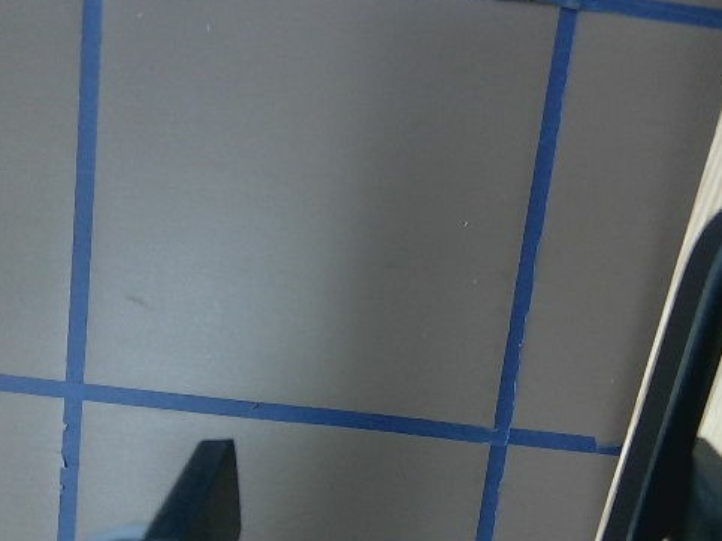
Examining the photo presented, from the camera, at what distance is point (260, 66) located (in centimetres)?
36.5

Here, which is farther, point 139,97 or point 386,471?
point 386,471

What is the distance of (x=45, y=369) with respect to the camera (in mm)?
393

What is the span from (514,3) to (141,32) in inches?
7.52

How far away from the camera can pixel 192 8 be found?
36.2 centimetres

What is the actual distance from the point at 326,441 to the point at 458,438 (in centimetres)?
7.4

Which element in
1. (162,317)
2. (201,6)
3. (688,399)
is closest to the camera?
(688,399)

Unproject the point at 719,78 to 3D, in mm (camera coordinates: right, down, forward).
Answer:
(186, -100, 356)

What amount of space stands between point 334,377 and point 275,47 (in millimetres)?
178

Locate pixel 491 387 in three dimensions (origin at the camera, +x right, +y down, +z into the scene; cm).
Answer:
(7.2, 6.5, 38.5)

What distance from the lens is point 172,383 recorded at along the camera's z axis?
39.2 cm

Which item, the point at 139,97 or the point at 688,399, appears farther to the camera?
the point at 139,97

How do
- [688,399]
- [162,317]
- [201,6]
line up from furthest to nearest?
[162,317]
[201,6]
[688,399]

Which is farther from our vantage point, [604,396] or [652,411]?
[604,396]

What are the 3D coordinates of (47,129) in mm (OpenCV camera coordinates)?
(-163, -73, 374)

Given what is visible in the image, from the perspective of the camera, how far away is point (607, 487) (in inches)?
15.43

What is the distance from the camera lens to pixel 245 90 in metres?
0.37

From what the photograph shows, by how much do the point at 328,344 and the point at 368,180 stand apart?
0.303ft

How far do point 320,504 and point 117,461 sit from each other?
0.385 feet

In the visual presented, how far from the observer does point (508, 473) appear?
39.2 cm

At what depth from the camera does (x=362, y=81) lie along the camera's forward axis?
364mm

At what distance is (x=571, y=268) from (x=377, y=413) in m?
0.13

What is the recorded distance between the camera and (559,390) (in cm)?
38.4
